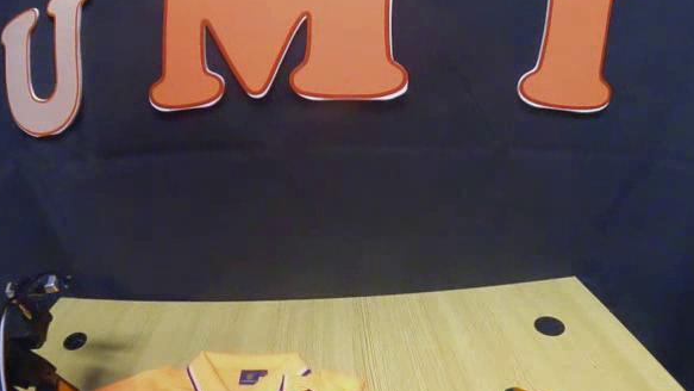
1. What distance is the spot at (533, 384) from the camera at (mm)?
405 mm.
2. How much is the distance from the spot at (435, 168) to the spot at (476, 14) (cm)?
24.7 cm.
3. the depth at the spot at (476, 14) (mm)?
415 mm.
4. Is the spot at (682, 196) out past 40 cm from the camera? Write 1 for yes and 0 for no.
1
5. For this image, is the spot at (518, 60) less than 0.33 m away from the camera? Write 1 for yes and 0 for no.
0
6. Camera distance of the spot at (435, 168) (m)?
0.519 m.
